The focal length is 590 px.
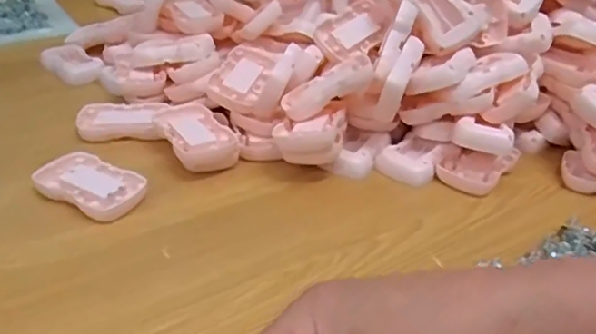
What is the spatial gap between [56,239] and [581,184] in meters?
0.463

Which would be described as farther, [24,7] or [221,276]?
[24,7]

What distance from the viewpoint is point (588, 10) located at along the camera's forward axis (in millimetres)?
607

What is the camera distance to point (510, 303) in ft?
0.746

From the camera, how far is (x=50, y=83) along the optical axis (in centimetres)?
68.0

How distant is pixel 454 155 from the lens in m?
0.575

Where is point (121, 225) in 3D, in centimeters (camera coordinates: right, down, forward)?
(-13.8, 4.6, 45.7)

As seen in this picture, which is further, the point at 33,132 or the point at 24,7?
the point at 24,7

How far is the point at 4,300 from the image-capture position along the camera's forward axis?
0.391 meters

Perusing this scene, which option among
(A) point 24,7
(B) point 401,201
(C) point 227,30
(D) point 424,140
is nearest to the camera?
(B) point 401,201

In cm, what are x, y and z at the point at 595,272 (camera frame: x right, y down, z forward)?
(12.1, 4.3, 23.8)

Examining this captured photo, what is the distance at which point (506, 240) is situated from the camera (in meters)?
0.480

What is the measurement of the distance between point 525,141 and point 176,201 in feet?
1.170

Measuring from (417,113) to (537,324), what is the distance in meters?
0.363

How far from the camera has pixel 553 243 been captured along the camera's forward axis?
0.464m

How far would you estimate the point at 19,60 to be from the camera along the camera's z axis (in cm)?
72.1

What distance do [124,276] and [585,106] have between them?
0.433 meters

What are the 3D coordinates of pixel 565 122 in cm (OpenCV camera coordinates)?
(27.8, -4.7, 60.8)

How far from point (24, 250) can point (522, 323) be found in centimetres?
35.5

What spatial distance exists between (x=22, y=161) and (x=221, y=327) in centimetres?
29.2

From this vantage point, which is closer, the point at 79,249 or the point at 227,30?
the point at 79,249

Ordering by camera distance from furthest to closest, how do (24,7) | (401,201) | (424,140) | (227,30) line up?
1. (24,7)
2. (227,30)
3. (424,140)
4. (401,201)

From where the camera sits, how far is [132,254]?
0.433 metres
